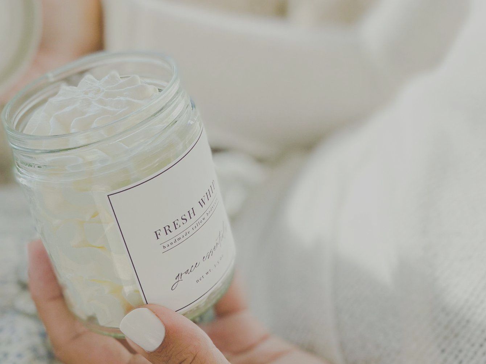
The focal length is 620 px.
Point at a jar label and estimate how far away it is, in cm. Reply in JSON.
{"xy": [176, 230], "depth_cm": 21.0}
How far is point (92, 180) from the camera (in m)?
0.20
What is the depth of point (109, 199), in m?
0.20
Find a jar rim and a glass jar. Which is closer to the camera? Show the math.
Jar rim: pixel (76, 68), depth ≈ 26.7 cm
Glass jar: pixel (126, 197), depth ≈ 19.8 cm
Depths: 19.8 < 26.7
Answer: glass jar
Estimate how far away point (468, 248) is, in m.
0.26
